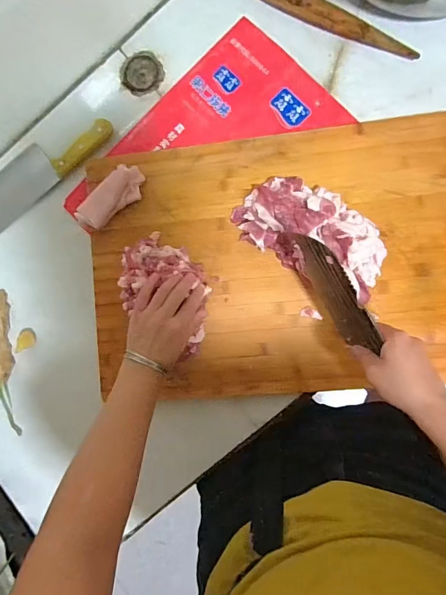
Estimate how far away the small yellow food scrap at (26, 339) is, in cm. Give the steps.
Opposite edges: (29, 327), (20, 352)
Actual size ≈ 4.1 cm
Size in the image = √((29 − 20)² + (352 − 327)²) = 27 px
Focal length ≈ 390 px
Depth = focal length × actual size / size in the image = 390 × 4.1 / 27 = 59.2 cm
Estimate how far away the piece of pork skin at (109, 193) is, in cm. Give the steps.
Opposite edges: (81, 225), (141, 172)
Actual size ≈ 11.7 cm
Size in the image = √((141 − 81)² + (225 − 172)²) = 80 px
Depth = focal length × actual size / size in the image = 390 × 11.7 / 80 = 57.0 cm
